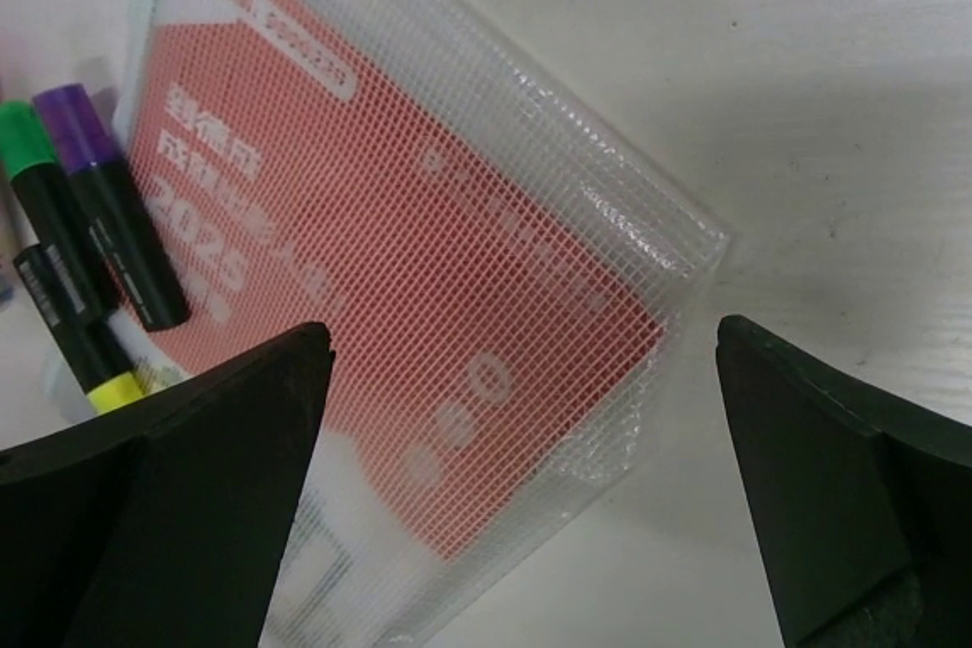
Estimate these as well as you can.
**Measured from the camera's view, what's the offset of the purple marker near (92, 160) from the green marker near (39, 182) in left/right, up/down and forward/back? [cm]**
right: 4.5 / up: 0.6 / back: 3.1

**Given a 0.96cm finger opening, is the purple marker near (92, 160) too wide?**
yes

